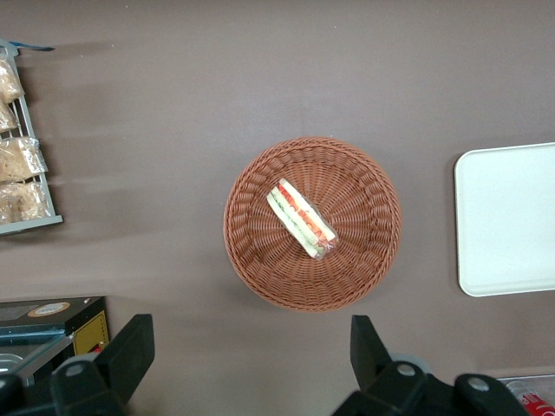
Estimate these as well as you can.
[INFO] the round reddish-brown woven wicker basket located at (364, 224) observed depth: 23.4 inches
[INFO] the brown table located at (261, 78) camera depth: 22.8 inches
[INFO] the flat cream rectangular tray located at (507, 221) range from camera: 23.6 inches
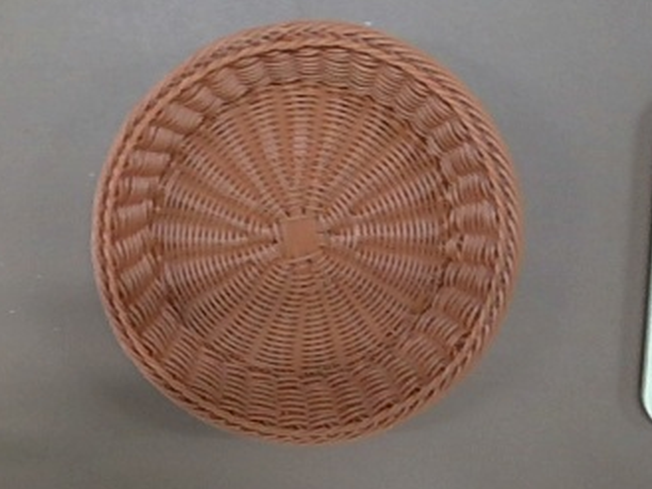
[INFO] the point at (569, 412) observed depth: 24.5 inches
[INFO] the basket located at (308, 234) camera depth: 22.4 inches
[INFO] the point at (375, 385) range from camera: 22.5 inches
